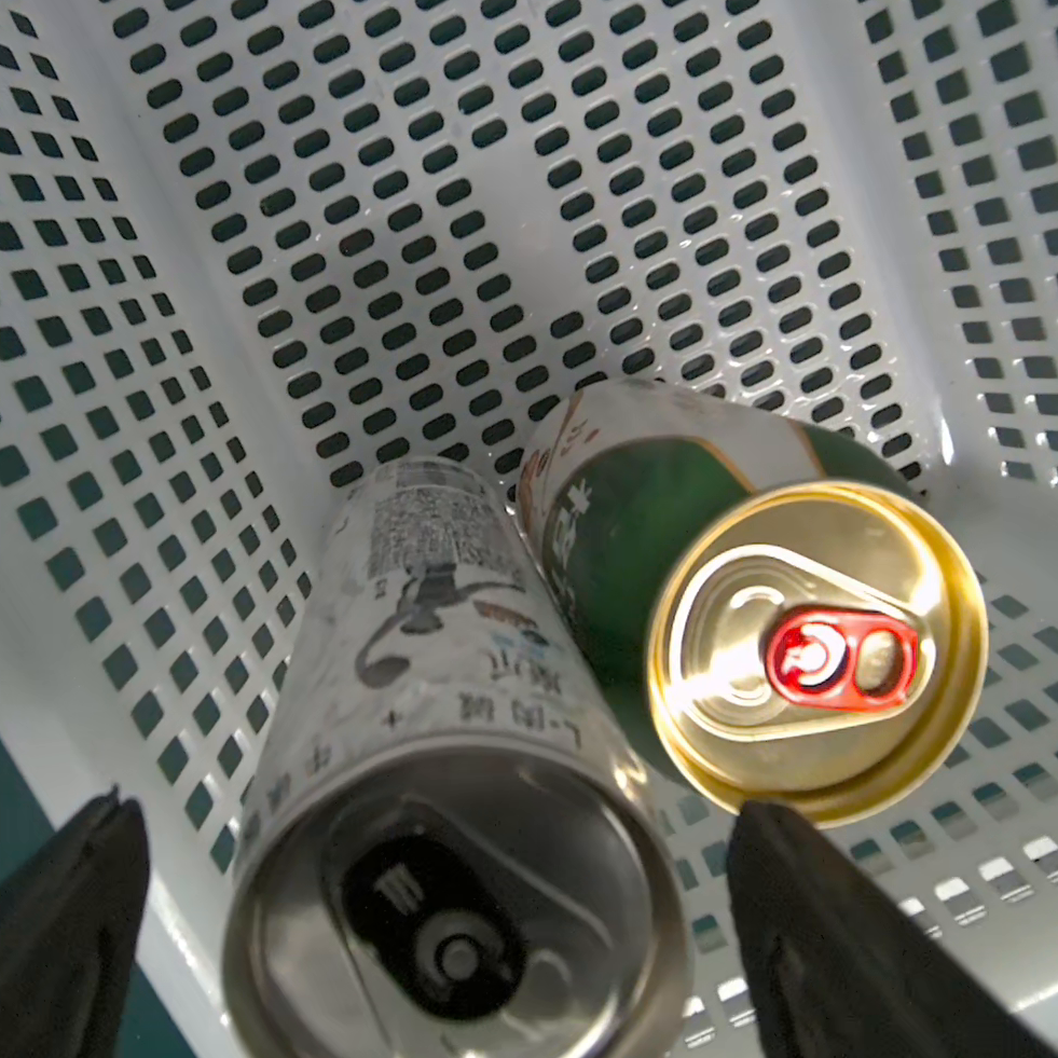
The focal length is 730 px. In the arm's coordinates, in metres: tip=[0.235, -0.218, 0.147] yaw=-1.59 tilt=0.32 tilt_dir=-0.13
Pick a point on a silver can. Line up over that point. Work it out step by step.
Silver can: pixel (453, 950)
Spot straight below the gripper: (441, 847)
Gap right in the image ≈ 0.000 m
Gap up in the image ≈ 0.000 m
Image right, in the arm's axes = (cos(yaw), sin(yaw)) = (cos(-1.59), sin(-1.59)) = (-0.019, -1.000)
Image up, in the arm's axes = (-sin(yaw), cos(yaw)) = (1.000, -0.019)
Move = gap right · image right + gap up · image up = 0.000 · (-0.019, -1.000) + 0.000 · (1.000, -0.019) = (0.000, 0.000) m
Target = tip + move = (0.235, -0.218) + (0.000, 0.000) = (0.235, -0.218) m
Distance to move = √(0.000² + 0.000²) = 0.000 m
Lined up before moving (within 0.02 m)? 0.000 < 0.02, so yes
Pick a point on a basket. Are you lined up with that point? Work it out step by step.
Basket: pixel (202, 150)
Spot straight below the gripper: (441, 847)
Gap right in the image ≈ -0.063 m
Gap up in the image ≈ 0.109 m
Image right, in the arm's axes = (cos(yaw), sin(yaw)) = (cos(-1.59), sin(-1.59)) = (-0.019, -1.000)
Image up, in the arm's axes = (-sin(yaw), cos(yaw)) = (1.000, -0.019)
Move = gap right · image right + gap up · image up = -0.063 · (-0.019, -1.000) + 0.109 · (1.000, -0.019) = (0.110, 0.061) m
Target = tip + move = (0.235, -0.218) + (0.110, 0.061) = (0.345, -0.157) m
Distance to move = √(0.110² + 0.061²) = 0.126 m
Lined up (within 0.02 m)? 0.126 ≥ 0.02, so no
